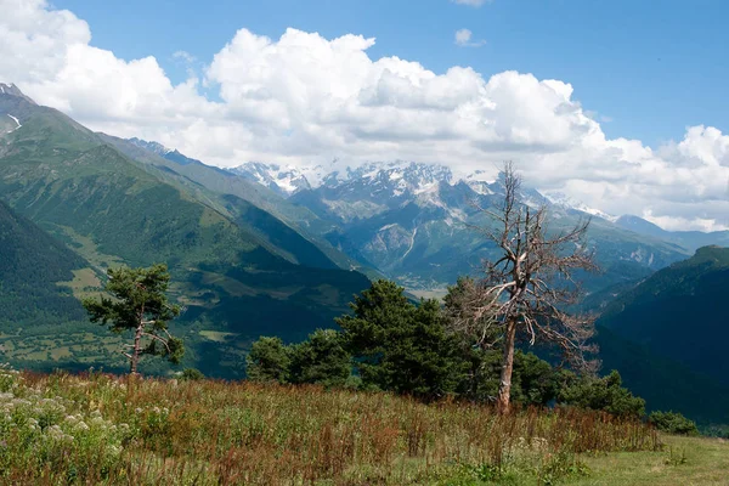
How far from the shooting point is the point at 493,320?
2306cm

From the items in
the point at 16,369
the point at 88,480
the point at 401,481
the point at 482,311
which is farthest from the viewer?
the point at 482,311

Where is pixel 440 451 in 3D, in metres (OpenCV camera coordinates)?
(2.02, 5.53, 13.95)

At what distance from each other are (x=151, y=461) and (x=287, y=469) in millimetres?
2844

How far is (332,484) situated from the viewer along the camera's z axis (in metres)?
11.0

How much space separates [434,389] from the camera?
40.6 m

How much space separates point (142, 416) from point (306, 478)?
4859 millimetres

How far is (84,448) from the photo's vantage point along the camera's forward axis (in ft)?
33.5

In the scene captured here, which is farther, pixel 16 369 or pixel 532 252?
pixel 532 252

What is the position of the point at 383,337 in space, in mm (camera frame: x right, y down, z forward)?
(1753, 8764, 48906)

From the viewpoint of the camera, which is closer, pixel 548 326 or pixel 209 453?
pixel 209 453

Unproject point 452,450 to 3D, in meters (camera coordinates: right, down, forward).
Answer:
(2.39, 5.63, 14.28)

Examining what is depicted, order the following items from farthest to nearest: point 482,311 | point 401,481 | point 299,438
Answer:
point 482,311
point 299,438
point 401,481

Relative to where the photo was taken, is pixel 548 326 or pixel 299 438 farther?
pixel 548 326

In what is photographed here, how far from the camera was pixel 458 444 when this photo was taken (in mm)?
14703

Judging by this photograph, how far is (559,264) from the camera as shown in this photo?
74.2 ft

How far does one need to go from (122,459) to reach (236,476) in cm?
238

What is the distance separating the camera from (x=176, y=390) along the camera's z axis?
58.9 feet

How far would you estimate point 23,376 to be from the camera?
17188 millimetres

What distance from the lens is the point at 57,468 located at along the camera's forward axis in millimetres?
9695

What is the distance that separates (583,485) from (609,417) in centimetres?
942

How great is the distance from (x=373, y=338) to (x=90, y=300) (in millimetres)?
26382

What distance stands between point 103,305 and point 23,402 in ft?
109
